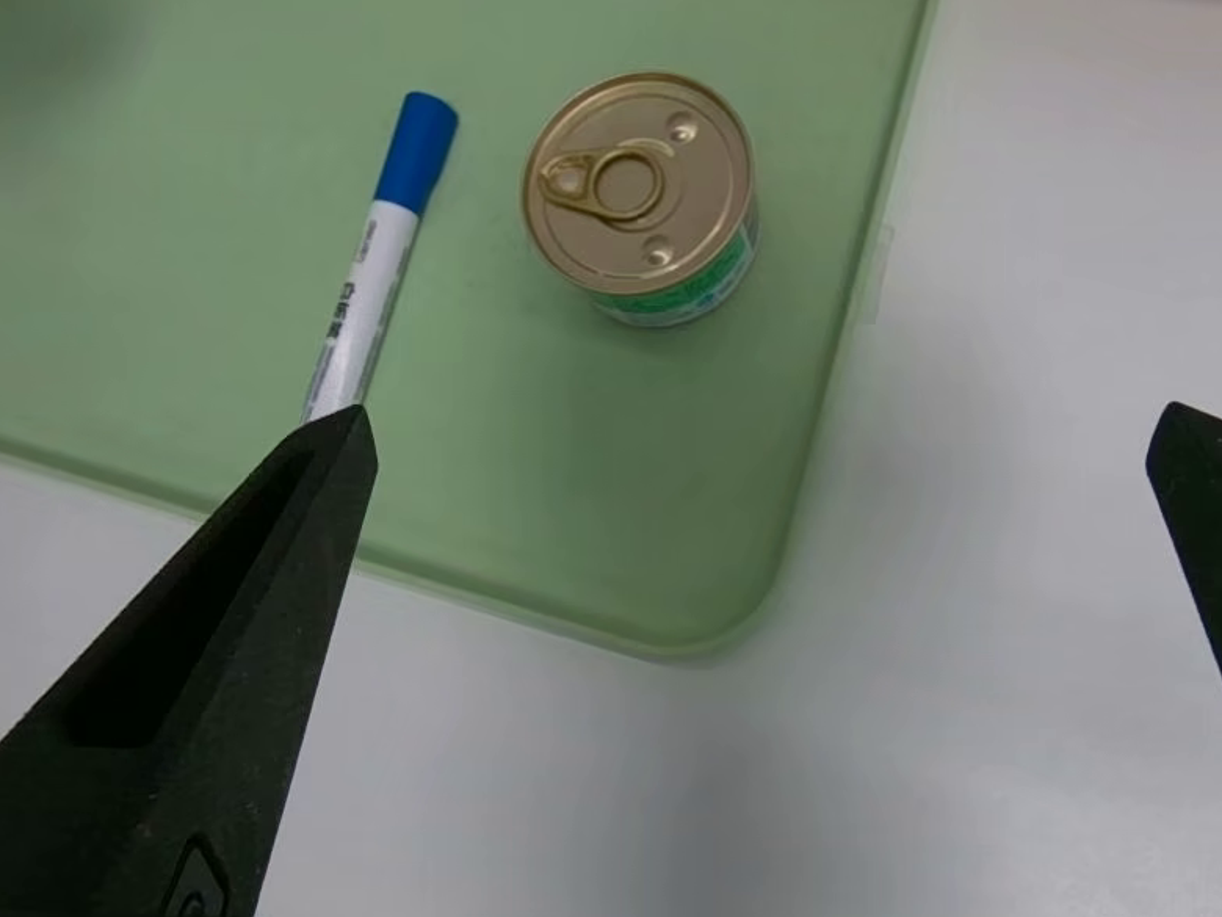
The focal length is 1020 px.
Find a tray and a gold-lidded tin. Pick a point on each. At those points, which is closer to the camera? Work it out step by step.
Tray: at (68, 300), depth ≈ 36.1 cm
Gold-lidded tin: at (638, 171), depth ≈ 28.5 cm
Compare the depths: 28.5 < 36.1
Closer: gold-lidded tin
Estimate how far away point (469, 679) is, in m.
0.307
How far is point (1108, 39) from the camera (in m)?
0.300
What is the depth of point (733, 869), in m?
0.282
